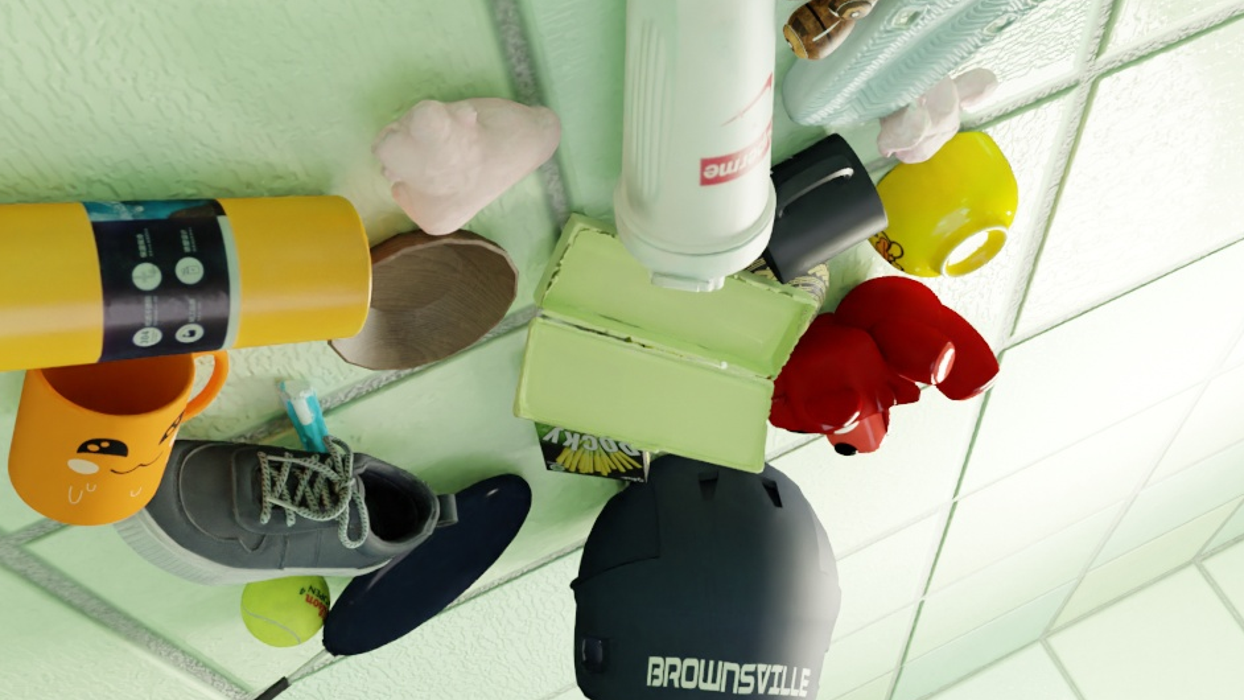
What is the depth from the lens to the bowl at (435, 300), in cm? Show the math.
Edge pixels: (330, 344), (516, 273)
Actual span across the line of sight ≈ 11.8 cm
Span in pixels = √((516 − 330)² + (344 − 273)²) = 199 px
Focal length ≈ 1210 px
Distance from the camera = focal length × actual span ÷ span in pixels = 1210 × 11.8 ÷ 199 = 71.7 cm
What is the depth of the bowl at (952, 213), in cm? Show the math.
Edge pixels: (876, 188), (1018, 188)
Actual span across the line of sight ≈ 10.4 cm
Span in pixels = 1018 − 876 = 142 px
Distance from the camera = focal length × actual span ÷ span in pixels = 1210 × 10.4 ÷ 142 = 88.6 cm
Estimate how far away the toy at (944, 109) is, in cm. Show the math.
Edge pixels: (880, 154), (996, 78)
Actual span across the line of sight ≈ 9.0 cm
Span in pixels = √((996 − 880)² + (154 − 78)²) = 139 px
Distance from the camera = focal length × actual span ÷ span in pixels = 1210 × 9.0 ÷ 139 = 78.3 cm
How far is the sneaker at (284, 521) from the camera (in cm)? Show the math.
Edge pixels: (114, 526), (454, 519)
Actual span across the line of sight ≈ 21.6 cm
Span in pixels = √((454 − 114)² + (526 − 519)²) = 340 px
Distance from the camera = focal length × actual span ÷ span in pixels = 1210 × 21.6 ÷ 340 = 76.9 cm
